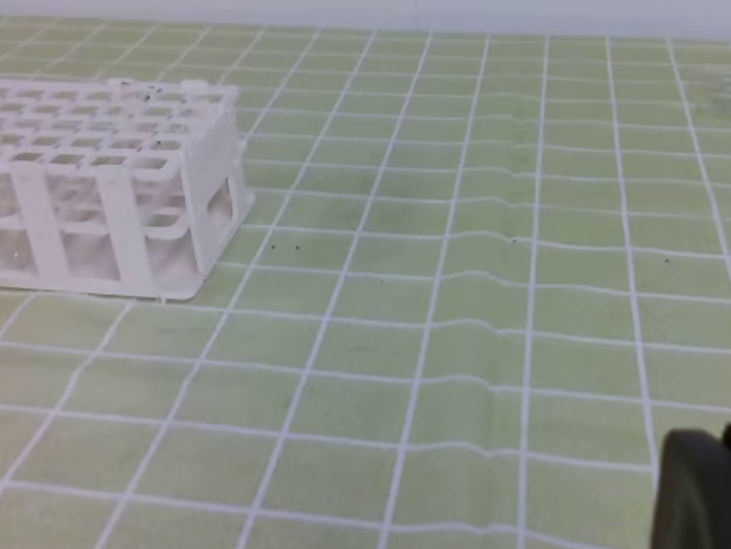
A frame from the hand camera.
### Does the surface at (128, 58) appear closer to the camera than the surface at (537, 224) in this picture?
nope

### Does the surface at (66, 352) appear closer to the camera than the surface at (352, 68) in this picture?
yep

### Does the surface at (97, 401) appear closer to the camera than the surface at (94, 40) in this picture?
yep

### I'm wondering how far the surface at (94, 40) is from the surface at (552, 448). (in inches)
23.0

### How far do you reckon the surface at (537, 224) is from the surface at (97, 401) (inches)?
9.5

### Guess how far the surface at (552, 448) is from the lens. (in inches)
13.2

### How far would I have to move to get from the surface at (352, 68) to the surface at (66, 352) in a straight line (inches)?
14.2

